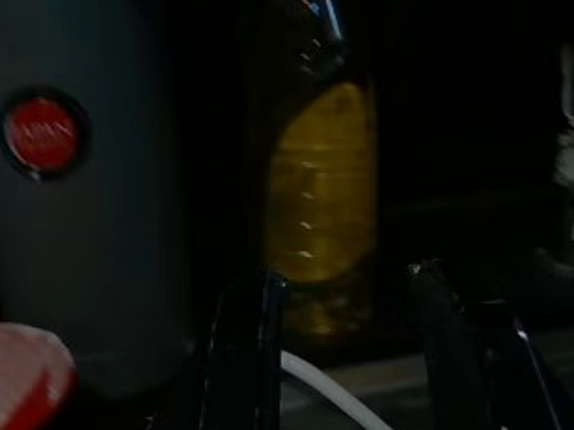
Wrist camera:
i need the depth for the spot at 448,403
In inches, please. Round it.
3

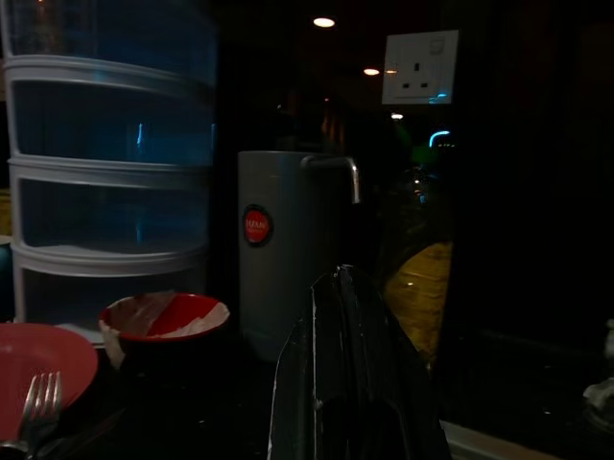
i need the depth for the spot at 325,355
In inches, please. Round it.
3

